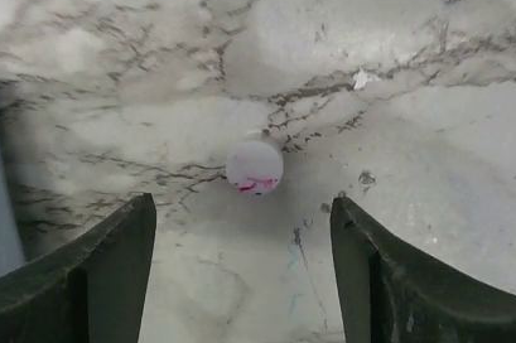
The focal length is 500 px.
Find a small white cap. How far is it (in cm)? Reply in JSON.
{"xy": [254, 165], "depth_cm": 17.0}
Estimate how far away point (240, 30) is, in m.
0.185
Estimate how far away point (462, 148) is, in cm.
18.7
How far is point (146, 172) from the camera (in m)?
0.194
